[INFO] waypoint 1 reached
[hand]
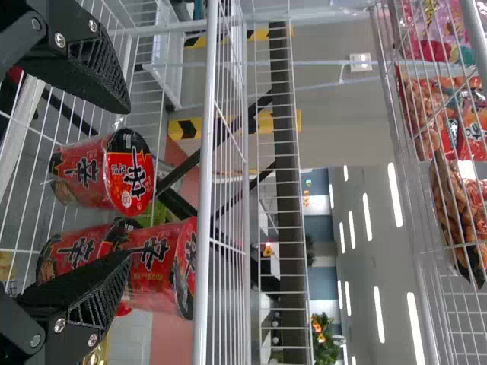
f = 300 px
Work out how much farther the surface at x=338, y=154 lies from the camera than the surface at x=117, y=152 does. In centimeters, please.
161 cm

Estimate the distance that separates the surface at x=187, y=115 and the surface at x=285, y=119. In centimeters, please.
129 cm

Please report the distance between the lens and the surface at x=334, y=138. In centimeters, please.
183 cm

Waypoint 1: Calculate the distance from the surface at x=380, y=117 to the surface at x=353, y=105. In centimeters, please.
15 cm

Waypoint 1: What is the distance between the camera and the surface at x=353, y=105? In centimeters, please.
162 cm

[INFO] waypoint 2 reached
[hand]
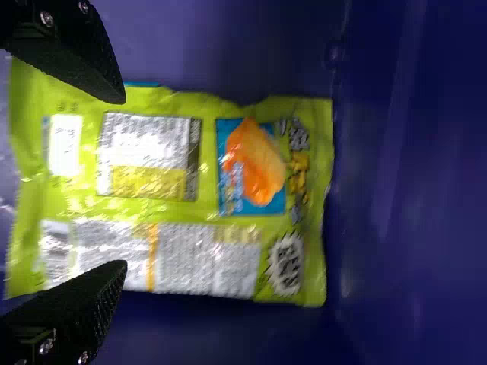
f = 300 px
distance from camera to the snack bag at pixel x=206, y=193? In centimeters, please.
21 cm

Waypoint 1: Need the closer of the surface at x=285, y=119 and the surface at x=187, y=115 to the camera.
The surface at x=285, y=119

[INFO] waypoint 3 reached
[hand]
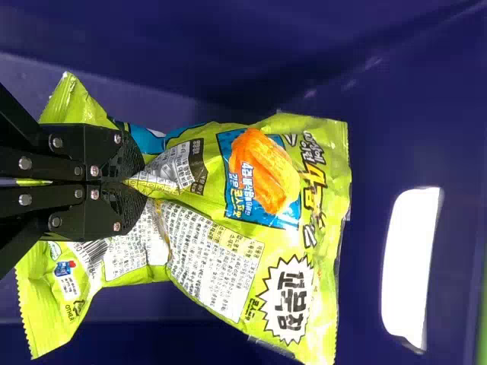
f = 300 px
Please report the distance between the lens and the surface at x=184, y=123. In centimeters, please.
29 cm

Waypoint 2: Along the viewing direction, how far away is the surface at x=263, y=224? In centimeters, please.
22 cm

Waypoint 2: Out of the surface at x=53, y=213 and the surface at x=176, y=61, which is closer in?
The surface at x=53, y=213

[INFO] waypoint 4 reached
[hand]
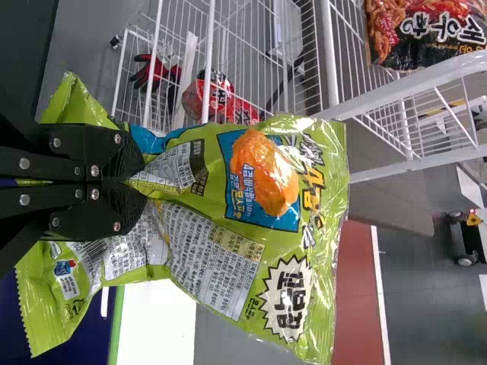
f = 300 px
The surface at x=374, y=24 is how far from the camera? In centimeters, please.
51 cm

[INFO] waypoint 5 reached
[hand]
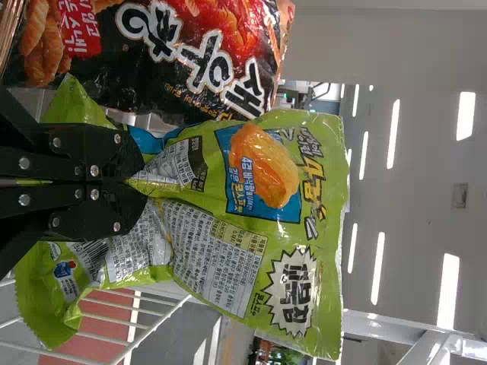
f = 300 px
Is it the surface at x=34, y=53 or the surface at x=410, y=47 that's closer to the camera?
The surface at x=34, y=53

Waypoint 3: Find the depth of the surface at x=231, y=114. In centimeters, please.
31 cm

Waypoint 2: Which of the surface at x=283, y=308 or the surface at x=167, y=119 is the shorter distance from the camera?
The surface at x=167, y=119

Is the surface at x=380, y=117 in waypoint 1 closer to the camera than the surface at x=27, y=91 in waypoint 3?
No

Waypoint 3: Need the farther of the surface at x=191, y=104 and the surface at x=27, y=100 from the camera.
The surface at x=191, y=104

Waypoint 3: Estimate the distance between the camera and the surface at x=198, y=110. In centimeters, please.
30 cm

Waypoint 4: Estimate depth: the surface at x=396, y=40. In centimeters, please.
49 cm

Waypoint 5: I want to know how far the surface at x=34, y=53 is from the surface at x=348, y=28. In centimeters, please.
152 cm

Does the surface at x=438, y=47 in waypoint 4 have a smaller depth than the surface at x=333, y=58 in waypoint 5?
Yes

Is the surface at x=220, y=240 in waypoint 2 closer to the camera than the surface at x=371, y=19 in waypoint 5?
Yes

